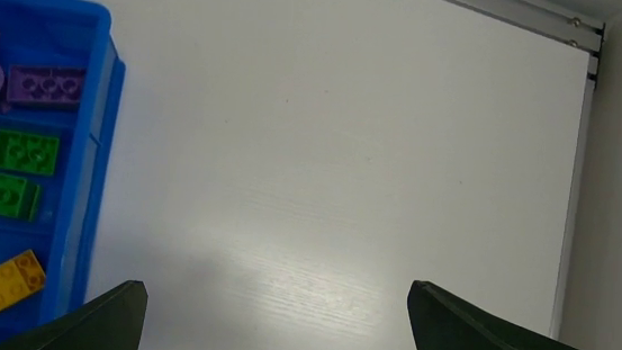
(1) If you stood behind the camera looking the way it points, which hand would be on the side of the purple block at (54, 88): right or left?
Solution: left
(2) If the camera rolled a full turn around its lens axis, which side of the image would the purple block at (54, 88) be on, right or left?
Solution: left
